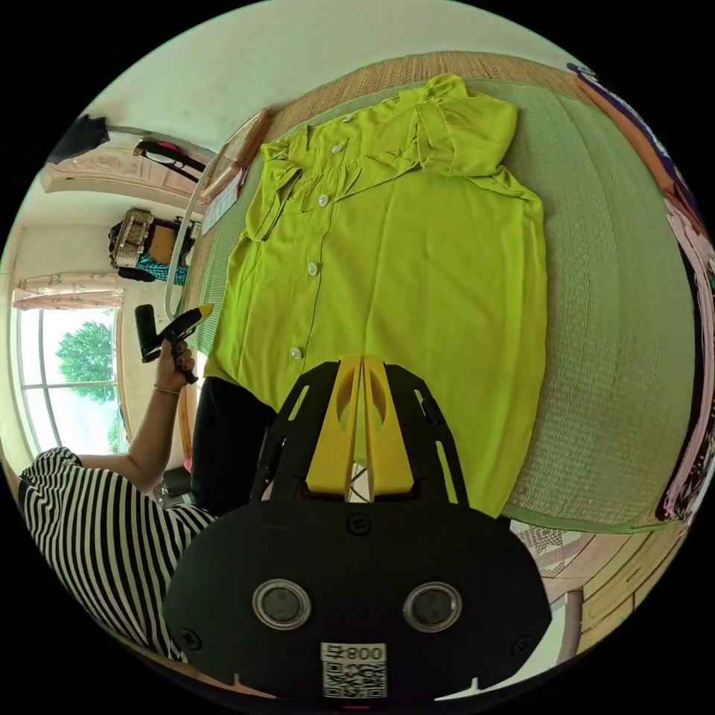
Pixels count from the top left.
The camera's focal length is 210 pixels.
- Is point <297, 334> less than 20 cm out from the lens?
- no
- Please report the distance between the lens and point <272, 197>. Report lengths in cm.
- about 43.0 cm
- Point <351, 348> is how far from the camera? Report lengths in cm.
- about 31.3 cm
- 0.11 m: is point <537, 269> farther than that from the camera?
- yes
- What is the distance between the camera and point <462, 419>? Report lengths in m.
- about 0.234 m
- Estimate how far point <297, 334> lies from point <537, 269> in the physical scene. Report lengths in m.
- about 0.387 m
